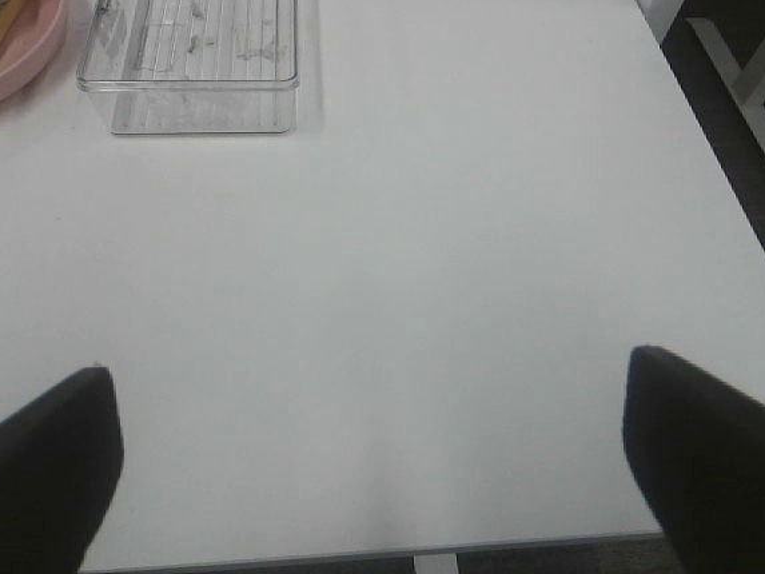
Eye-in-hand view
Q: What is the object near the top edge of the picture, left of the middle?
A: A clear plastic tray
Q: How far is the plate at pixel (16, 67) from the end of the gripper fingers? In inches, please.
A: Estimated at 15.9 inches.
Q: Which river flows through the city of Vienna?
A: The Danube
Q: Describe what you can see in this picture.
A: A mostly empty white tabletop is seen from above, with a few items along its far edge at the upper left and dark gripper fingers at the lower left and right.
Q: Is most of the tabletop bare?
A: Yes, most of the tabletop is bare.
